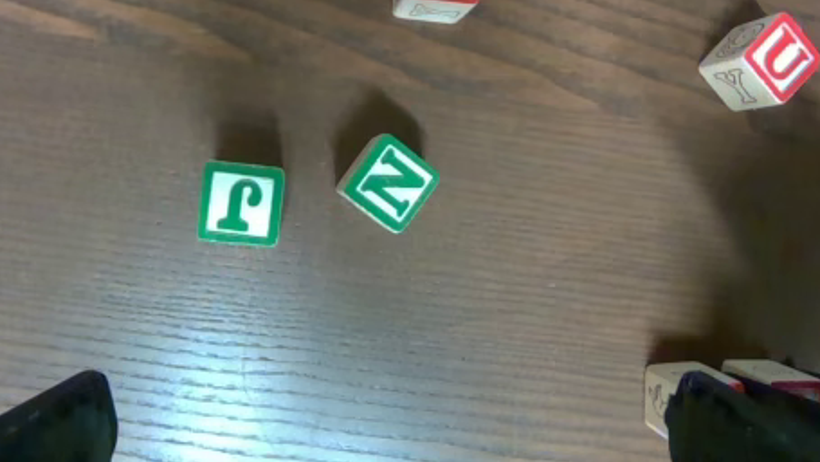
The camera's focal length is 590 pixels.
Taking the block at pixel <756, 69> as the reference point, is the green-printed cube at pixel <388, 183> to the right or to the left in the picture? -> left
Vertical direction only, in the image: which way is the green-printed cube at pixel <388, 183> from the block at pixel <756, 69>, up or down? -> down
Is the green-printed cube at pixel <388, 183> too wide for fingers limited to a 62 mm opening? Yes or no? -> no
